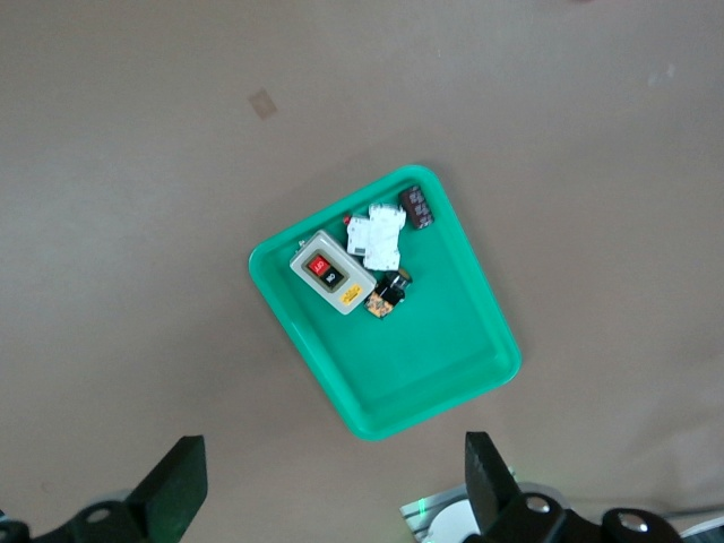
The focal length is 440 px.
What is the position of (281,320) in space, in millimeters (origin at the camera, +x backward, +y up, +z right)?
(-584, -59, -112)

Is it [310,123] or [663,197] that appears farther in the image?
[663,197]

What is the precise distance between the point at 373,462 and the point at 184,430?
295 millimetres

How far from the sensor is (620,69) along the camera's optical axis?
0.52 m

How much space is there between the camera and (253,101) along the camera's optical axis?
519 mm

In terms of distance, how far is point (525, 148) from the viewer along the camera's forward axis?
0.54m

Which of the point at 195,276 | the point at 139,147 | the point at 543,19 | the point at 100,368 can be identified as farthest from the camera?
the point at 100,368

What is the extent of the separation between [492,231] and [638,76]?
0.810ft

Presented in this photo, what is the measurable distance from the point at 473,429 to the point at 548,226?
0.33 meters

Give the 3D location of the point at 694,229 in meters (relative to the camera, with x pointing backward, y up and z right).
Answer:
(-0.579, 0.063, 0.438)

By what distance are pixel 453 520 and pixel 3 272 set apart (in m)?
0.74

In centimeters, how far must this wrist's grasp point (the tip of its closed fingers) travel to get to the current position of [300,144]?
43.9

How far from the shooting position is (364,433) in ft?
2.08

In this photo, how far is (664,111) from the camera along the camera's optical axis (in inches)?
20.94

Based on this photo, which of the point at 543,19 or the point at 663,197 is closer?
the point at 543,19

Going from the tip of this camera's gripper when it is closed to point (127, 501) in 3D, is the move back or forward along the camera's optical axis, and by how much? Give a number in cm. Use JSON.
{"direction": "back", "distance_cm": 5.0}

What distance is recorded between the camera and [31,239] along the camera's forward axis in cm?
56.6

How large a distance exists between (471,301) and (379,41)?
0.35m

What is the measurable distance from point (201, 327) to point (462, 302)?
14.27 inches

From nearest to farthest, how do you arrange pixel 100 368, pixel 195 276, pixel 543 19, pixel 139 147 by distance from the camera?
pixel 543 19 < pixel 139 147 < pixel 195 276 < pixel 100 368

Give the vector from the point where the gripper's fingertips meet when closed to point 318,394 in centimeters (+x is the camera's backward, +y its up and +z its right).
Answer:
(-48.3, -11.2, -5.9)

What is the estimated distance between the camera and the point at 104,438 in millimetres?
665

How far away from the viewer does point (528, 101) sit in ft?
1.72

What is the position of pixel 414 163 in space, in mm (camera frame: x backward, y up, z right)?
(-546, 141, 61)

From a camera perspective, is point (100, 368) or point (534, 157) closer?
point (534, 157)

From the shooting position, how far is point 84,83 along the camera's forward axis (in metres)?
0.51

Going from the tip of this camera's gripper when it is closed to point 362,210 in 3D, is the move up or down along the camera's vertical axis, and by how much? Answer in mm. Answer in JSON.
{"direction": "up", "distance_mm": 144}
